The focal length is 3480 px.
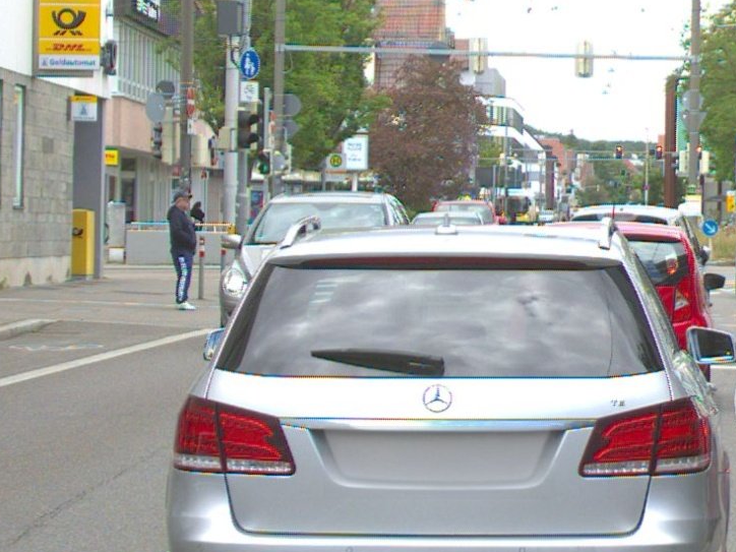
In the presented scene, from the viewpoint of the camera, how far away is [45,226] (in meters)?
55.6

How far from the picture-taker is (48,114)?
185ft

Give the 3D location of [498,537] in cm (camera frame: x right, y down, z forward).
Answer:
(38, 76, 1025)

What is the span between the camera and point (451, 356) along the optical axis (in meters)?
10.3

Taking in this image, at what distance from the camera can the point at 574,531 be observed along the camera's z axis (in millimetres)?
10246

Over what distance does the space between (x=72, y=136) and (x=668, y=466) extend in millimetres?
48322

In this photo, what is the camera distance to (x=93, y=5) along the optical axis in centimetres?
5720

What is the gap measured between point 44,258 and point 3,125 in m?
4.29

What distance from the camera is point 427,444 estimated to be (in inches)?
404

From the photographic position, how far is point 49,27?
55.6 meters

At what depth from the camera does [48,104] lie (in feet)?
186

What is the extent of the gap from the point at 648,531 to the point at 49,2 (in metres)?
45.8

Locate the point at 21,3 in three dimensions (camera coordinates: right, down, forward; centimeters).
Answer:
(-522, -409, 5305)

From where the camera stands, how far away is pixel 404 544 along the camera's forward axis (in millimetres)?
10256

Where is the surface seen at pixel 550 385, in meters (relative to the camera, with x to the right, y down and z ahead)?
(0.54, 0.32, 10.25)

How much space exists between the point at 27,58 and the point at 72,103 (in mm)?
4886
